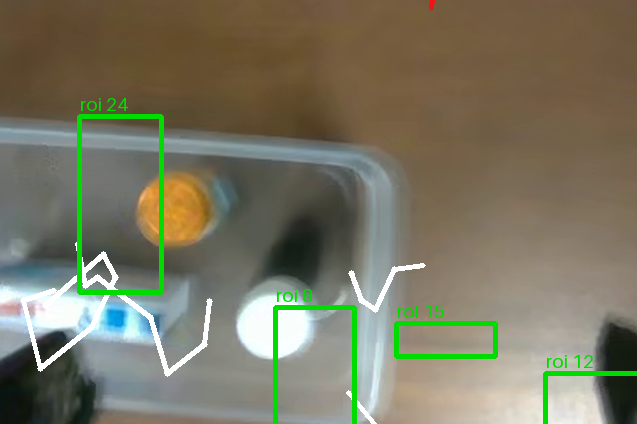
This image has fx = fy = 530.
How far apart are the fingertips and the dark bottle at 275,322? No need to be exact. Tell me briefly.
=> Straight-line range from the fingertips to the dark bottle at 275,322: 6 in.
